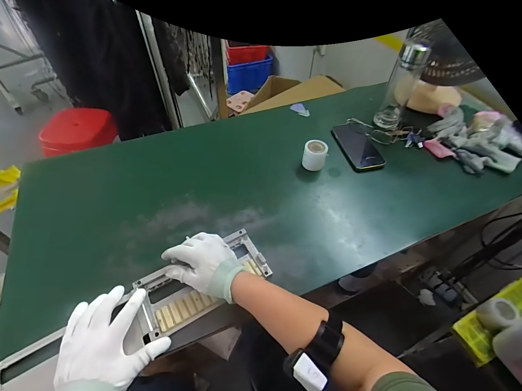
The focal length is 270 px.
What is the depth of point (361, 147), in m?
0.654
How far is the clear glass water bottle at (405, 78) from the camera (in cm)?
66.3
